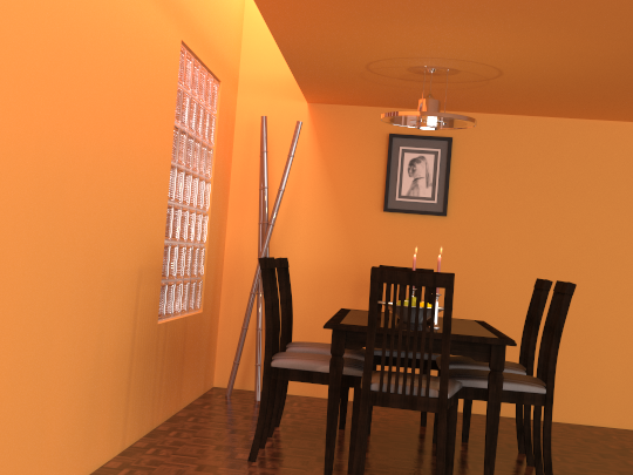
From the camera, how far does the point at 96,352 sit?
354 centimetres

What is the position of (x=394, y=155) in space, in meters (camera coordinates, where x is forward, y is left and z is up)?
(6.08, -0.45, 0.48)

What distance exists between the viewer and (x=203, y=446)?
14.1 feet

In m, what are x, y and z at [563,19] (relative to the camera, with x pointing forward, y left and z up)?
(3.71, -0.86, 0.76)

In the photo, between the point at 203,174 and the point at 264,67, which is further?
the point at 264,67

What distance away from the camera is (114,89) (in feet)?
11.5

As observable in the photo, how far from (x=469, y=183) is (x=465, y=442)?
5.48 feet

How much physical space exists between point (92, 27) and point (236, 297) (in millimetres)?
3126

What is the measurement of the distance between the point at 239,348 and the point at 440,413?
2.39 meters

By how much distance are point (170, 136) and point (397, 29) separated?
109 cm

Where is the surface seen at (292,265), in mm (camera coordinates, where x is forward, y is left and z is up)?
(6121, 144, -165)

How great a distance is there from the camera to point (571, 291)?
402 cm

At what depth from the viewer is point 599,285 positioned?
600cm

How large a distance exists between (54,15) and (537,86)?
9.37ft

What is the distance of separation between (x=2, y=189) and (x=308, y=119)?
370cm

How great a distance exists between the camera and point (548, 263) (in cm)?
602

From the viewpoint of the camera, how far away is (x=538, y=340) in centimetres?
601

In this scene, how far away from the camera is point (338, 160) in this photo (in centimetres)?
611

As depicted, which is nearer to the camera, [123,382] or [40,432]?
[40,432]

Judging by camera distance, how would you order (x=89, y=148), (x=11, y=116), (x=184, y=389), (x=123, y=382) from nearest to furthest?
(x=11, y=116) → (x=89, y=148) → (x=123, y=382) → (x=184, y=389)

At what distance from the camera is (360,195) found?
240 inches

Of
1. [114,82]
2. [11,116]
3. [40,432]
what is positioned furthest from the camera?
[114,82]

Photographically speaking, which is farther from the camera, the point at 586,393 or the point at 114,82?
the point at 586,393
